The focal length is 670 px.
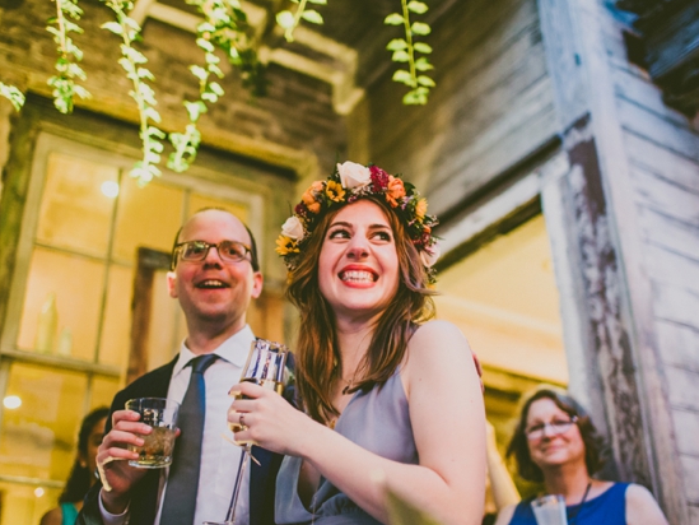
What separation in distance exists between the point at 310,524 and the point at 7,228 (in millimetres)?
3290

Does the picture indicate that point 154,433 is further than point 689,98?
No

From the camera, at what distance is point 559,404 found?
10.0 feet

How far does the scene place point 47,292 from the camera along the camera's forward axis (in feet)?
13.5

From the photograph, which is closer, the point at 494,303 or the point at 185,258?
the point at 185,258

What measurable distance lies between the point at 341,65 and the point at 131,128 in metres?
1.81

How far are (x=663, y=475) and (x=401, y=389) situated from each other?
179cm

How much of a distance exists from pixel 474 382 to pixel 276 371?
1.48ft

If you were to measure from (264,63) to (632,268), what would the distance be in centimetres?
306

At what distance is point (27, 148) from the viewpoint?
432cm

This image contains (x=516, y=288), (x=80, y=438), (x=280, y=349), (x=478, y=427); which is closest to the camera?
(x=478, y=427)

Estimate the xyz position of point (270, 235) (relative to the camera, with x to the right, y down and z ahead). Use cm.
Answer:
(-58, -20, 495)

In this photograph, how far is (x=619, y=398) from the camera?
294 centimetres

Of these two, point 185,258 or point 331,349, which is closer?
point 331,349

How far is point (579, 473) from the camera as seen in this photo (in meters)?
2.90

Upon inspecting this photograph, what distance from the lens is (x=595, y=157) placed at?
3.33 meters

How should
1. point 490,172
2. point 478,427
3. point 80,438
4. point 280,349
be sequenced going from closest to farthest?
1. point 478,427
2. point 280,349
3. point 80,438
4. point 490,172

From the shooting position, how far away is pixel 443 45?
4.83 m

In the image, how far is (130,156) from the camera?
4.72 m

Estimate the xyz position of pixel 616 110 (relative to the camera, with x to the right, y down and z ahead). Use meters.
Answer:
(1.36, -0.78, 3.43)

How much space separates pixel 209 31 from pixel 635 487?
2.59 m

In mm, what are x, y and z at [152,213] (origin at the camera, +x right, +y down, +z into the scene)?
(-1369, -340, 4658)

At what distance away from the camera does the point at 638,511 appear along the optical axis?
254cm
